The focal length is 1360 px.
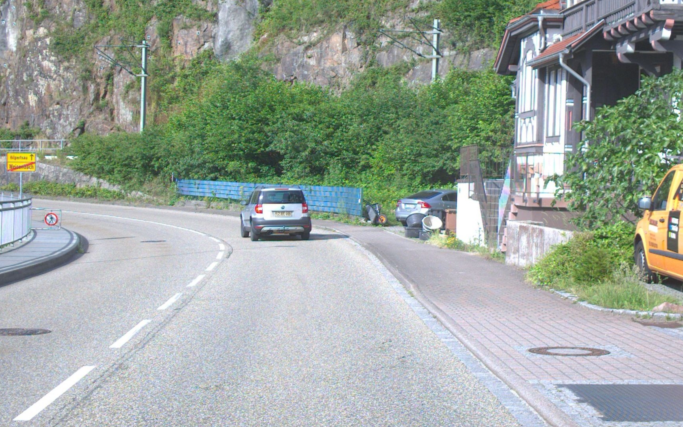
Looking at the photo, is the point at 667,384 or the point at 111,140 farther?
the point at 111,140

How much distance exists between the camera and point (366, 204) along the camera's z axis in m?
50.4

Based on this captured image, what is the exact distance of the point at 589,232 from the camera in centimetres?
2476

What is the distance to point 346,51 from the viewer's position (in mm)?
79716

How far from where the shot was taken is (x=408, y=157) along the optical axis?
196ft

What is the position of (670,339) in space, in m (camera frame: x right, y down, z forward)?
(3.51, 1.34, 14.49)

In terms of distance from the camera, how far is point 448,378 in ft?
38.6

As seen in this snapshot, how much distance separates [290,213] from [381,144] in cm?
2228

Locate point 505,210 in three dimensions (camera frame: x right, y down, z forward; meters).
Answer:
(4.02, -0.08, 33.27)

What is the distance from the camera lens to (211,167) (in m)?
68.6

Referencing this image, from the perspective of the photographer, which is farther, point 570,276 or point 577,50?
point 577,50

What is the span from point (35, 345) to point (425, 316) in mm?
5610

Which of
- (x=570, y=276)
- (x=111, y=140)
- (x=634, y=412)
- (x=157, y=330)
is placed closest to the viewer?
(x=634, y=412)

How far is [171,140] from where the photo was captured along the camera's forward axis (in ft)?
241

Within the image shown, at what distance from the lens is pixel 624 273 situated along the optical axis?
19.9 metres

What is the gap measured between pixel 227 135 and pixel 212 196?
3.63 metres

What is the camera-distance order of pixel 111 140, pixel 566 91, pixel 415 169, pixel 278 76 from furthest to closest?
pixel 111 140 > pixel 278 76 > pixel 415 169 > pixel 566 91

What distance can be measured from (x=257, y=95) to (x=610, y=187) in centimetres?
4720

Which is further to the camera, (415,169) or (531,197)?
(415,169)

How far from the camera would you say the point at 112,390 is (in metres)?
10.9

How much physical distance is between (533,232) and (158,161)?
2049 inches

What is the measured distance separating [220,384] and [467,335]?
14.4 feet

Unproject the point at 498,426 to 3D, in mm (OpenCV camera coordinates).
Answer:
(1084, 1458, 9366)
